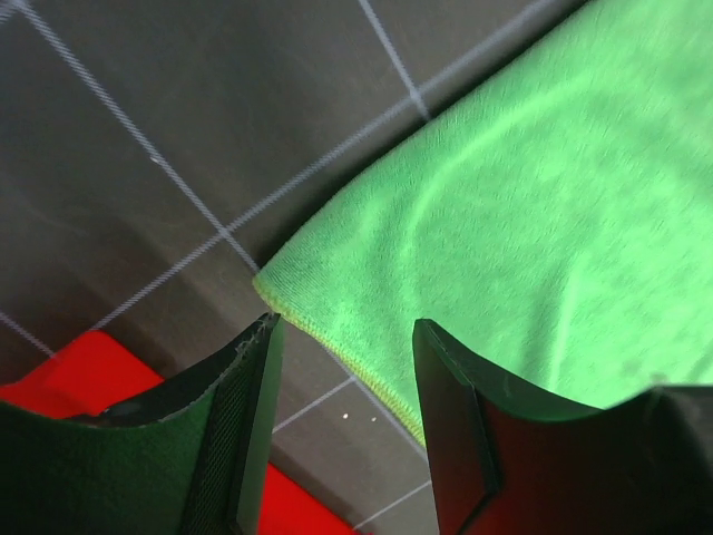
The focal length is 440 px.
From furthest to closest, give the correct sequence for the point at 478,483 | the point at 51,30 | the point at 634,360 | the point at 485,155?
the point at 634,360
the point at 485,155
the point at 51,30
the point at 478,483

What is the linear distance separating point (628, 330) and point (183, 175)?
0.27 meters

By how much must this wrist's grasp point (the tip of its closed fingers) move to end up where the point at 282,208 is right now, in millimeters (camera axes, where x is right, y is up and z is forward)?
(-31, 46, 51)

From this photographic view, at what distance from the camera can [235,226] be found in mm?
200

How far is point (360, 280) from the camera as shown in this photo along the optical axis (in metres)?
0.21

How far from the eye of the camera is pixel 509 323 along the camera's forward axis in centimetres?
24.9

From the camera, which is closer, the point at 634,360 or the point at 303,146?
the point at 303,146

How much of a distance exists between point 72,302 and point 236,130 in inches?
4.38

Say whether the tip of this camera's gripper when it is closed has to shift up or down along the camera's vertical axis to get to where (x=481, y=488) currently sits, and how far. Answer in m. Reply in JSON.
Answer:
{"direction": "down", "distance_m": 0.018}

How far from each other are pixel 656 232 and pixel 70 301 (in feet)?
1.00

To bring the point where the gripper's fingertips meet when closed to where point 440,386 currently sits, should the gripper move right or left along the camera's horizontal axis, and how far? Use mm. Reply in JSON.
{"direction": "right", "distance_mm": 23}

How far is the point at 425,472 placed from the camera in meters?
0.29

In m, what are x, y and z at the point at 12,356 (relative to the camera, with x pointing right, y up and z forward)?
(-0.165, -0.041, 0.206)

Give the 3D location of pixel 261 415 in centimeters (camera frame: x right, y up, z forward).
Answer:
(-2.5, -3.8, 11.3)

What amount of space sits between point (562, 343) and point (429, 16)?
7.56 inches

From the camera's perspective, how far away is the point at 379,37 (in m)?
0.18

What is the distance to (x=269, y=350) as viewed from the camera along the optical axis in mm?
122

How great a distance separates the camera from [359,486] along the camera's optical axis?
0.937 feet

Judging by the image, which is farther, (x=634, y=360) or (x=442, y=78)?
(x=634, y=360)

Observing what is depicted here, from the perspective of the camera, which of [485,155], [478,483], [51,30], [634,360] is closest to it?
[478,483]

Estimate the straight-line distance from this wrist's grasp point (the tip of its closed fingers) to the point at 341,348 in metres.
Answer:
0.08

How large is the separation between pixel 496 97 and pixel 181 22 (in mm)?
132

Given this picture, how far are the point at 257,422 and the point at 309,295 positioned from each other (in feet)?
0.34

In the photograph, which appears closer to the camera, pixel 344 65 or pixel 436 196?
pixel 344 65

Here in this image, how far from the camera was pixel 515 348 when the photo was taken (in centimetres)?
25.5

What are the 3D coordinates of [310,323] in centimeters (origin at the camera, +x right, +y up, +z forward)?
(-2.3, -2.6, 21.2)

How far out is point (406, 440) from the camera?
10.85 inches
